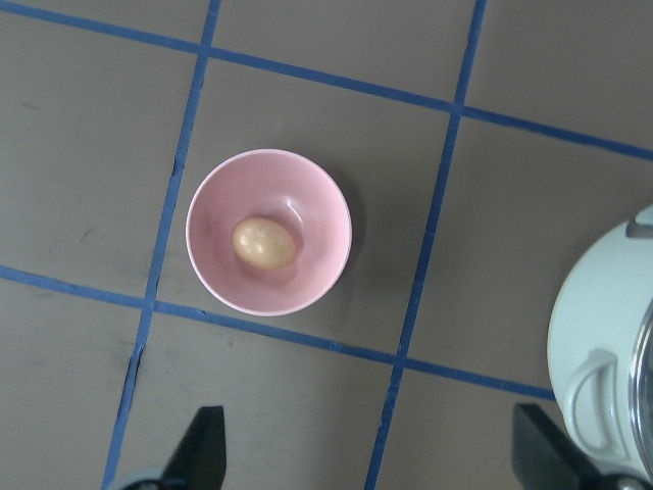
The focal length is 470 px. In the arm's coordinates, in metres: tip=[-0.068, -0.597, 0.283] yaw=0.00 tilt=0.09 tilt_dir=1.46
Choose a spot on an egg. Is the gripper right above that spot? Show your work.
Egg: pixel (263, 244)
Where the gripper would land: (340, 303)
Error right in the picture ~ -0.067 m
Error up in the picture ~ 0.057 m
Picture right, in the arm's axes = (cos(yaw), sin(yaw)) = (cos(0.00), sin(0.00)) = (1.000, 0.000)
Picture up, in the arm's axes = (-sin(yaw), cos(yaw)) = (0.000, 1.000)
Move = error right * picture right + error up * picture up = -0.067 * (1.000, 0.000) + 0.057 * (0.000, 1.000) = (-0.067, 0.057) m
Target = tip + move = (-0.068, -0.597) + (-0.067, 0.057) = (-0.135, -0.540) m
Distance to move = sqrt((-0.067)**2 + 0.057**2) = 0.088 m
Lined up (within 0.02 m)? 0.088 >= 0.02, so no
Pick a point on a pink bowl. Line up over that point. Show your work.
Pink bowl: pixel (278, 186)
Where the gripper would land: (340, 303)
Error right in the picture ~ -0.055 m
Error up in the picture ~ 0.109 m
Picture right, in the arm's axes = (cos(yaw), sin(yaw)) = (cos(0.00), sin(0.00)) = (1.000, 0.000)
Picture up, in the arm's axes = (-sin(yaw), cos(yaw)) = (0.000, 1.000)
Move = error right * picture right + error up * picture up = -0.055 * (1.000, 0.000) + 0.109 * (0.000, 1.000) = (-0.055, 0.109) m
Target = tip + move = (-0.068, -0.597) + (-0.055, 0.109) = (-0.123, -0.488) m
Distance to move = sqrt((-0.055)**2 + 0.109**2) = 0.122 m
Lined up to begin with (within 0.02 m)? 0.122 >= 0.02, so no
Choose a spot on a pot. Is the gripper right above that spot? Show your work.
Pot: pixel (599, 352)
Where the gripper would land: (340, 303)
Error right in the picture ~ 0.181 m
Error up in the picture ~ -0.023 m
Picture right, in the arm's axes = (cos(yaw), sin(yaw)) = (cos(0.00), sin(0.00)) = (1.000, 0.000)
Picture up, in the arm's axes = (-sin(yaw), cos(yaw)) = (0.000, 1.000)
Move = error right * picture right + error up * picture up = 0.181 * (1.000, 0.000) + (-0.023) * (0.000, 1.000) = (0.181, -0.023) m
Target = tip + move = (-0.068, -0.597) + (0.181, -0.023) = (0.113, -0.620) m
Distance to move = sqrt(0.181**2 + (-0.023)**2) = 0.182 m
Lined up (within 0.02 m)? 0.182 >= 0.02, so no
